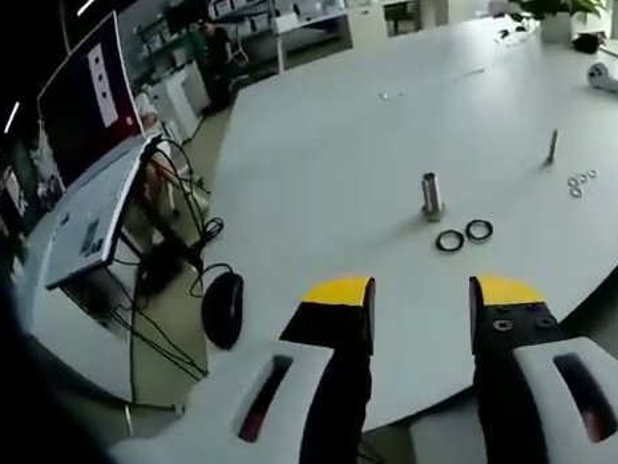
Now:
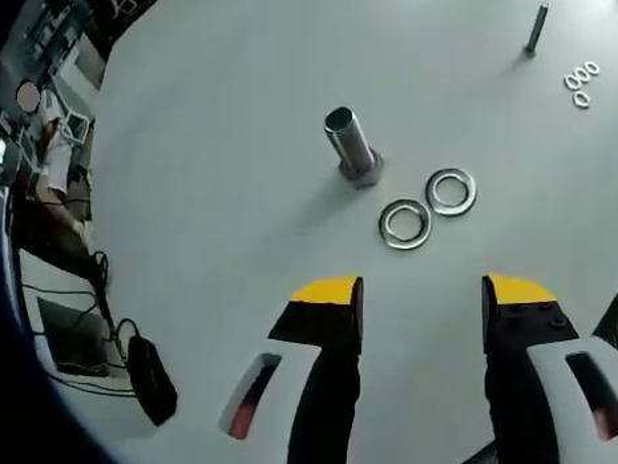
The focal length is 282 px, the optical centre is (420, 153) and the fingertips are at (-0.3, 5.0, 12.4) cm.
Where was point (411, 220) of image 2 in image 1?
[455, 240]
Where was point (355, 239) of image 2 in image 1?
[421, 247]
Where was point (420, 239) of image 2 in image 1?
[458, 250]
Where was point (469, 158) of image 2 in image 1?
[495, 215]
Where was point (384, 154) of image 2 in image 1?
[447, 206]
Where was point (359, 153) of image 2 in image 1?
[435, 199]
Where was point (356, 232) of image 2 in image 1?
[423, 243]
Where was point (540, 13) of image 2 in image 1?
[553, 136]
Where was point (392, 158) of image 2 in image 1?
[452, 210]
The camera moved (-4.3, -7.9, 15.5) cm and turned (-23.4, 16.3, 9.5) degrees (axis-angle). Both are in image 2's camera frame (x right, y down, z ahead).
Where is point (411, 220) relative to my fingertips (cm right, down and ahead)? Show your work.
Same point in image 1: (455, 240)
Lens distortion: small
With the camera's turn undone = (455, 240) rotated by (23.4, -16.3, -9.5) degrees = (378, 122)
Disparity in y = 122 - 220 = -98 px
Pixels from centre = 122 - 153 = -31 px
Depth = (focal length * move down - pixels from centre * move ahead) / disparity = (282 * (-7.9) - (-31) * 15.5) / (-98) = (-2227.8 - (-480.5)) / (-98) = -1747.3 / (-98) = 17.8 cm
Right of the camera = (x - centre x) * depth / focal length = (411 - 420) * 17.8 / 282 = -0.6 cm
Down from the camera = (y - centre y) * depth / focal length = (220 - 153) * 17.8 / 282 = 4.2 cm
Offset = (right, down, depth) - fingertips = (-0.6, 4.2, 17.8) - (-0.3, 5.0, 12.4) = (-0.3, -0.8, 5.4) cm
Is that point where the fingertips would close? no
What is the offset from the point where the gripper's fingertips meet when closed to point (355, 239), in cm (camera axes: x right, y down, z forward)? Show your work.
Same point in image 1: (421, 247)
Lens distortion: small
With the camera's turn undone = (421, 247) rotated by (23.4, -16.3, -9.5) degrees = (346, 135)
Disparity in y = 135 - 239 = -104 px
Pixels from centre = 135 - 153 = -18 px
Depth = (focal length * move down - pixels from centre * move ahead) / disparity = (282 * (-7.9) - (-18) * 15.5) / (-104) = (-2227.8 - (-279)) / (-104) = -1948.8 / (-104) = 18.7 cm
Right of the camera: about -4.5 cm
Down from the camera: about 6.0 cm
Offset = (right, down, depth) - fingertips = (-4.5, 6.0, 18.7) - (-0.3, 5.0, 12.4) = (-4.2, 1.0, 6.3) cm
Is that point where the fingertips would close? no
